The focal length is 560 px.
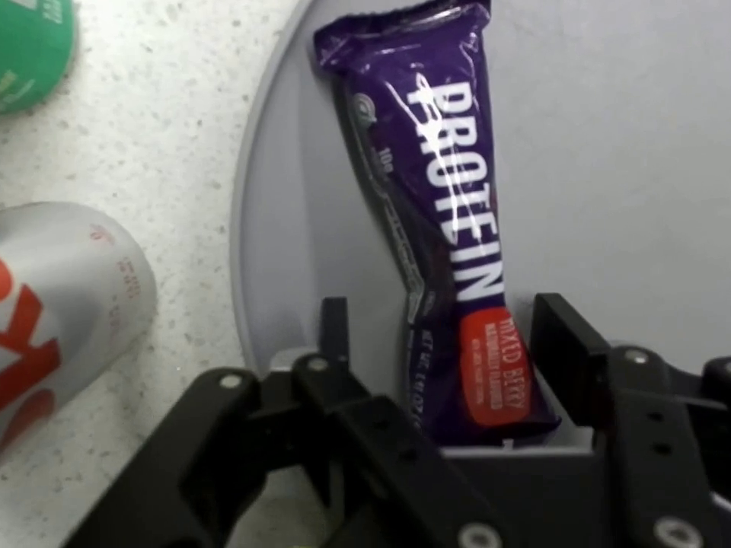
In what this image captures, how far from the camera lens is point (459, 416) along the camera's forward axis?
15.7cm

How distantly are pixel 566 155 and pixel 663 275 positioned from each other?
49 mm

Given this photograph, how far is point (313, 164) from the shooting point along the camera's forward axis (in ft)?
0.547

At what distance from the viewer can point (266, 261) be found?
17.0 cm

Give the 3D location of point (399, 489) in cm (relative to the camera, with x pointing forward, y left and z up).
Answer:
(7.8, -0.5, -3.0)

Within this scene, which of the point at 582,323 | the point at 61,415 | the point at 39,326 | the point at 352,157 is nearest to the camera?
the point at 39,326

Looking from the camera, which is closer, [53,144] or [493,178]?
[493,178]

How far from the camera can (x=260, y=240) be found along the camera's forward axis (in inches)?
6.60

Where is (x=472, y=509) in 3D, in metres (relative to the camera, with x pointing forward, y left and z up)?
(0.074, -0.014, -0.031)

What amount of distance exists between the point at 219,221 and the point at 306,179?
3.4cm

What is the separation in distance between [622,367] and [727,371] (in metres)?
0.021

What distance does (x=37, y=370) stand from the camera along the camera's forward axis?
0.375 feet

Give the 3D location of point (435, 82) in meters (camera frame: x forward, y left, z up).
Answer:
(0.144, -0.018, 0.050)

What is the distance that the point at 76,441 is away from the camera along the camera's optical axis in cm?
19.8

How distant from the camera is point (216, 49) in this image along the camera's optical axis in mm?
166

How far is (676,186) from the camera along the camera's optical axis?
170 mm

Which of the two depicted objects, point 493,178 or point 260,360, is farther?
point 260,360

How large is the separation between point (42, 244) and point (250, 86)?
0.248 feet

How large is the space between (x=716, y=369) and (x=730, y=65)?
0.315ft

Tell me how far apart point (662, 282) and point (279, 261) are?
11.9cm

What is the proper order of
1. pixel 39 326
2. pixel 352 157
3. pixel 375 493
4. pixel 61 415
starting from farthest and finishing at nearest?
pixel 61 415 > pixel 352 157 > pixel 39 326 > pixel 375 493

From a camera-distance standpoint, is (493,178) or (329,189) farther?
(329,189)

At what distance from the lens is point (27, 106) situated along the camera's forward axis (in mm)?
163
